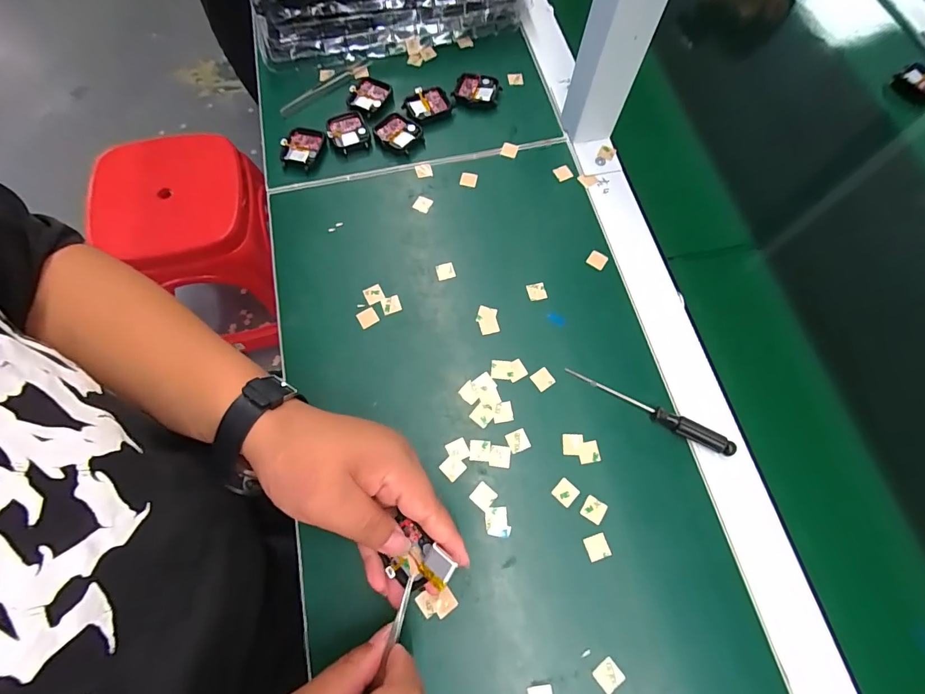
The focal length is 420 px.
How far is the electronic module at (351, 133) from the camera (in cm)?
42.2
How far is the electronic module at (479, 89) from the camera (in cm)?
44.3
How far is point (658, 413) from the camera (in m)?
0.319
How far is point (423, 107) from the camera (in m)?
0.428
